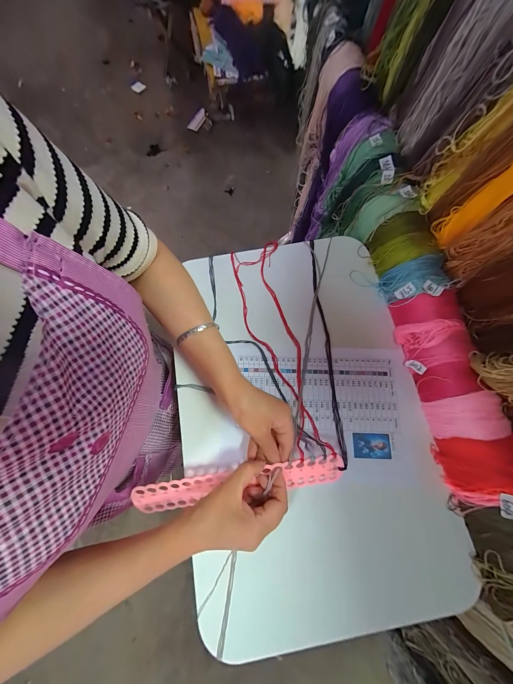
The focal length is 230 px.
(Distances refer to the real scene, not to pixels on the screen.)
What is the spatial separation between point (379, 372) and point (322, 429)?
0.446 feet

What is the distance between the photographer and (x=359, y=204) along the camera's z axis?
1.491 feet

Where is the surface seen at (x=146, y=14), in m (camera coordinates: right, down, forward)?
(-0.733, -2.187, 1.558)

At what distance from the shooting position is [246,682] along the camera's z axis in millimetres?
919

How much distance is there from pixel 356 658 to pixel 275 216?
2.294 metres

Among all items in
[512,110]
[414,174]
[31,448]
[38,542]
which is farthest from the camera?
[414,174]

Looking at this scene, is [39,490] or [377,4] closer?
[39,490]

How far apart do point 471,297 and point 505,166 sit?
0.159 m

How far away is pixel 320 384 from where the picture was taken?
0.389 metres

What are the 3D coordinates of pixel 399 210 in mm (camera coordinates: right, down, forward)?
(243, -223, 397)

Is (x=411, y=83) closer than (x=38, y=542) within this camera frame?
No

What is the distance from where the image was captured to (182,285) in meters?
0.325

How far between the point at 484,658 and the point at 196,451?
1.624 feet

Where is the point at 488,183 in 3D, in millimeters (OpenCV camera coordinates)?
(300, -205, 302)

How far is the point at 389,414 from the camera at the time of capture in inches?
14.75

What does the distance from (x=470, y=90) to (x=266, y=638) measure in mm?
766

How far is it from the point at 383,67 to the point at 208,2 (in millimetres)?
1402

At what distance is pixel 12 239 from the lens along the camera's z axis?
14.5 cm

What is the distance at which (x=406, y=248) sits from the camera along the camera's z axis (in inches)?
15.11

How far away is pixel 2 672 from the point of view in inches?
8.30

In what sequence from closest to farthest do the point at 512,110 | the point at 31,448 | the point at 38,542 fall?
the point at 31,448
the point at 38,542
the point at 512,110

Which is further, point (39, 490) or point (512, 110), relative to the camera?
point (512, 110)

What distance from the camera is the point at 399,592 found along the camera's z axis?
1.078 feet
